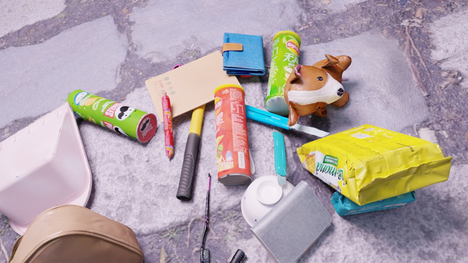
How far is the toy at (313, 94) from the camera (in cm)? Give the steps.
Edge pixels: (325, 54), (325, 116)
Actual size ≈ 13.0 cm
Apparent size = 116 − 54 = 62 px
Focal length ≈ 340 px
Distance = focal length × actual size / apparent size = 340 × 13.0 / 62 = 71.3 cm
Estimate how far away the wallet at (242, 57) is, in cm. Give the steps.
Edge pixels: (243, 34), (243, 75)
Actual size ≈ 10.2 cm
Apparent size = 75 − 34 = 41 px
Distance = focal length × actual size / apparent size = 340 × 10.2 / 41 = 84.6 cm
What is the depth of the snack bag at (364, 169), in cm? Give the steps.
Edge pixels: (296, 149), (451, 159)
Actual size ≈ 27.0 cm
Apparent size = √((451 − 296)² + (159 − 149)²) = 155 px
Distance = focal length × actual size / apparent size = 340 × 27.0 / 155 = 59.2 cm
